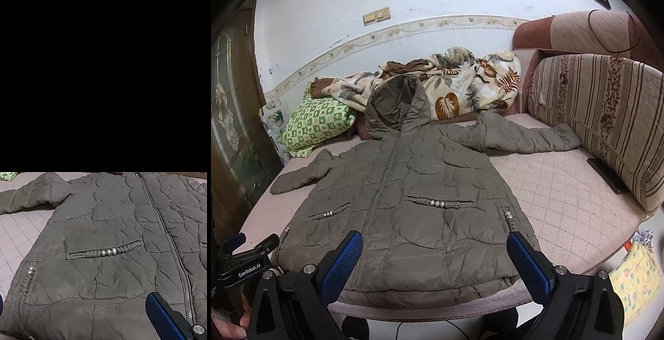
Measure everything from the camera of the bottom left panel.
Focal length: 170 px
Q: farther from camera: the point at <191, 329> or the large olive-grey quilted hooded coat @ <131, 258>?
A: The large olive-grey quilted hooded coat @ <131, 258> is the farther one.
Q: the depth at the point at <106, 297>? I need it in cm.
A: 22.2 cm, roughly.
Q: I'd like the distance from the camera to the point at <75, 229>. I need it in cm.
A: It's 33.3 cm away.
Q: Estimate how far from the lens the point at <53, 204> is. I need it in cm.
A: Around 42.9 cm.
